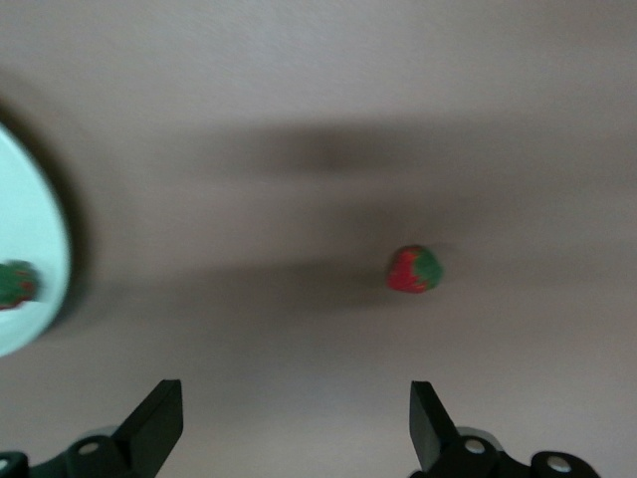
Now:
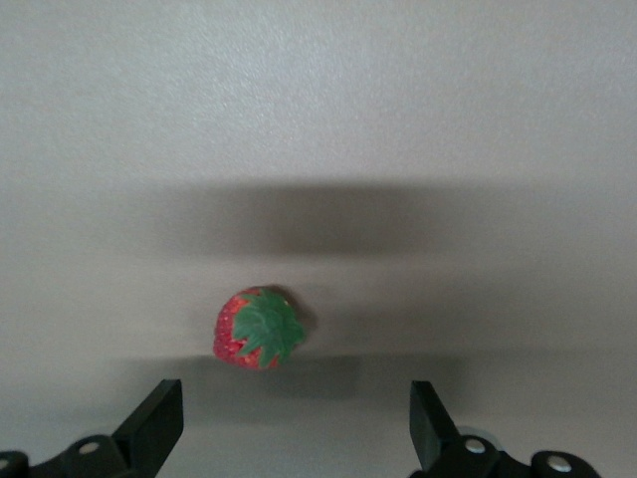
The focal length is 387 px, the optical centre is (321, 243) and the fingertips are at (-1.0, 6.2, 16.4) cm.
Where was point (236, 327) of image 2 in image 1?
[415, 269]
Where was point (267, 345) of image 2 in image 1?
[431, 278]
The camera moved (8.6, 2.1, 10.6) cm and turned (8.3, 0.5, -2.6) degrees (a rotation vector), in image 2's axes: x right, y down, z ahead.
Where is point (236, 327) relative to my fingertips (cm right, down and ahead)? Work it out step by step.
In image 1: (415, 269)
Lens distortion: small
With the camera's turn undone = (415, 269) rotated by (-8.3, -0.5, 2.6) degrees = (411, 330)
Parallax in x = 411 - 236 = 175 px
Pixels from centre = 411 - 321 = 90 px
Depth = (focal length × move right - pixels from centre × move ahead) / parallax = (387 × 8.6 - 90 × 10.6) / 175 = (3328.2 - 954) / 175 = 2374.2 / 175 = 13.6 cm
Right of the camera = (x - centre x) × depth / focal length = (236 - 321) × 13.6 / 387 = -3.0 cm
Down from the camera = (y - centre y) × depth / focal length = (327 - 243) × 13.6 / 387 = 3.0 cm
Offset = (right, down, depth) - fingertips = (-3.0, 3.0, 13.6) - (-1.0, 6.2, 16.4) = (-2.0, -3.2, -2.8) cm
Would the fingertips close on that exact spot? no
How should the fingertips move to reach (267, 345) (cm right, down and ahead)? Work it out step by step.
In image 1: (431, 278)
Lens distortion: small
With the camera's turn undone = (431, 278) rotated by (-8.3, -0.5, 2.6) degrees = (427, 341)
Parallax in x = 427 - 267 = 160 px
Pixels from centre = 427 - 321 = 106 px
Depth = (focal length × move right - pixels from centre × move ahead) / parallax = (387 × 8.6 - 106 × 10.6) / 160 = (3328.2 - 1123.6) / 160 = 2204.6 / 160 = 13.8 cm
Right of the camera = (x - centre x) × depth / focal length = (267 - 321) × 13.8 / 387 = -1.9 cm
Down from the camera = (y - centre y) × depth / focal length = (345 - 243) × 13.8 / 387 = 3.6 cm
Offset = (right, down, depth) - fingertips = (-1.9, 3.6, 13.8) - (-1.0, 6.2, 16.4) = (-0.9, -2.6, -2.6) cm
Would the fingertips close on that exact spot? no
